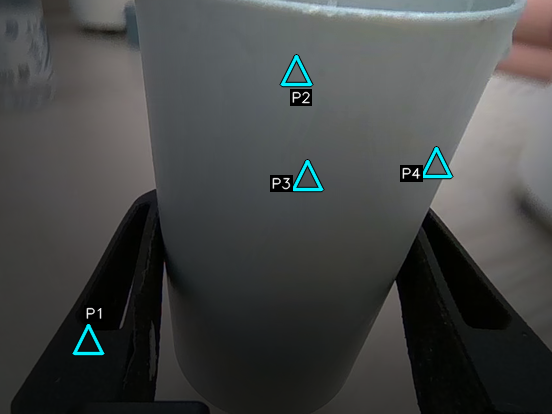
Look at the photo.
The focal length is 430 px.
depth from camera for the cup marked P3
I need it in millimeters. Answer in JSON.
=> {"answer_mm": 79}
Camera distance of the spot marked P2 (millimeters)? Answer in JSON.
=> {"answer_mm": 66}
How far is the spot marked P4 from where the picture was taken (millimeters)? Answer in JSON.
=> {"answer_mm": 86}
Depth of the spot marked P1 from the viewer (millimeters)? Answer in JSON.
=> {"answer_mm": 79}
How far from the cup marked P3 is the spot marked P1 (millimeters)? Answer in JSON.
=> {"answer_mm": 53}
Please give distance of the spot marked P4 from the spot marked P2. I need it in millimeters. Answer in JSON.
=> {"answer_mm": 37}
